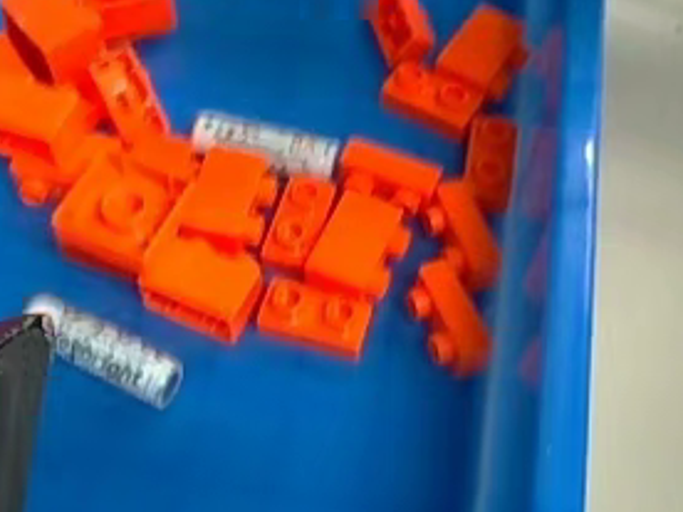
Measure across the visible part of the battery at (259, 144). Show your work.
True size: about 4.4 cm
Opposite edges: (193, 128), (335, 162)
Apparent size = sqrt((335 - 193)^2 + (162 - 128)^2) = 146 px
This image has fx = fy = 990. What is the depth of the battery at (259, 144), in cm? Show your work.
Distance from the camera = focal length * true size / apparent size = 990 * 4.4 / 146 = 29.8 cm
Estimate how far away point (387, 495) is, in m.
0.250
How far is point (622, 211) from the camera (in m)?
0.299
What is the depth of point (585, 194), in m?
0.230
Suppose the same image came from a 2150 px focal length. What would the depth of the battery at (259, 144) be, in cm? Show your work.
Distance from the camera = focal length * true size / apparent size = 2150 * 4.4 / 146 = 64.8 cm
